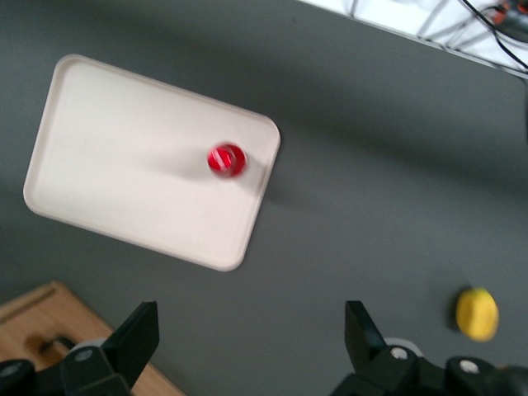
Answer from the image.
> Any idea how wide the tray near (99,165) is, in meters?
About 0.273 m across.
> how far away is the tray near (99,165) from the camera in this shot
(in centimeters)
Estimated at 53.1 cm.
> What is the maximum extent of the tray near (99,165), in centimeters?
It comes to about 38.9 cm.
